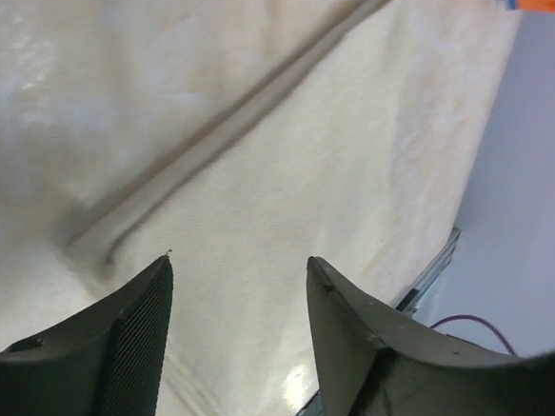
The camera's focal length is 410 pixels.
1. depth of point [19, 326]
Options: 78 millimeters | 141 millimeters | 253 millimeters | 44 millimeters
141 millimeters
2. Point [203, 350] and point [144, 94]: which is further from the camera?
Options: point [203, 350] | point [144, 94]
point [203, 350]
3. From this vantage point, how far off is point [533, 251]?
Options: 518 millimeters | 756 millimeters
756 millimeters
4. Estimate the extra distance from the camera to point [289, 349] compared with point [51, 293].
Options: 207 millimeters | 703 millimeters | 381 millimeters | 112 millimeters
207 millimeters
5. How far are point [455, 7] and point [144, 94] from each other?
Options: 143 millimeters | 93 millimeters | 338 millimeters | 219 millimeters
338 millimeters
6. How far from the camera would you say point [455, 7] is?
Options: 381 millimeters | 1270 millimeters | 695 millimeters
381 millimeters
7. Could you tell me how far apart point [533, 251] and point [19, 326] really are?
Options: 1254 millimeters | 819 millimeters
819 millimeters
